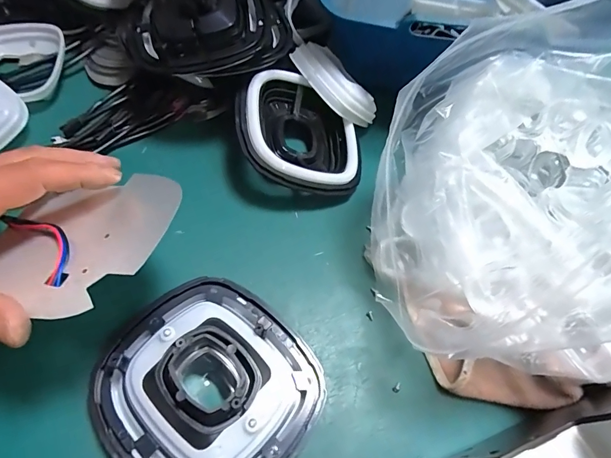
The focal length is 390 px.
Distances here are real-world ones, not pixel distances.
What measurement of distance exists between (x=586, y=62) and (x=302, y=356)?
1.021ft

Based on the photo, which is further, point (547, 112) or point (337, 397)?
point (547, 112)

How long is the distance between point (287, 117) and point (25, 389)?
0.310 m

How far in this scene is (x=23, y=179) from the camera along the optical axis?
21.5 cm

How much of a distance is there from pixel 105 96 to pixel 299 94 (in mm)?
198

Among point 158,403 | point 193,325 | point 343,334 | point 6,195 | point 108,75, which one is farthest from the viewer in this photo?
point 108,75

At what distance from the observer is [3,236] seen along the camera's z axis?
0.849 feet

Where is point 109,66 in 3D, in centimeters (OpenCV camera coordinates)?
(-21.4, -17.7, 42.1)

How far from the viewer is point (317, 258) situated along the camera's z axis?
343mm

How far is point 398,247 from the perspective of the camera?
31.6 centimetres

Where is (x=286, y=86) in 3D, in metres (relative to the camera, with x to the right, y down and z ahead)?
(-0.019, -0.145, 0.392)

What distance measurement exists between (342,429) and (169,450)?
0.377ft

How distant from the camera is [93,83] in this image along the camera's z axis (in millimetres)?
423

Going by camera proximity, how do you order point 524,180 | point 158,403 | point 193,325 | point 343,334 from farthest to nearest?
point 524,180 → point 343,334 → point 193,325 → point 158,403

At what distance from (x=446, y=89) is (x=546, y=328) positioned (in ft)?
0.619

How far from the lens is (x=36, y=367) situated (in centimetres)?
26.4

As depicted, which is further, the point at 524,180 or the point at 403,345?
the point at 524,180

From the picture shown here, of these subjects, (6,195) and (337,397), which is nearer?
(6,195)

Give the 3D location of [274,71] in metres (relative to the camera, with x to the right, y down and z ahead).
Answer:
(-0.031, -0.156, 0.380)

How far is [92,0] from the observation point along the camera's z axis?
1.362 feet

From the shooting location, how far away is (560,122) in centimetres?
33.7

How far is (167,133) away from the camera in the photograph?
15.58 inches

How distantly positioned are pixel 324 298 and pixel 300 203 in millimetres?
98
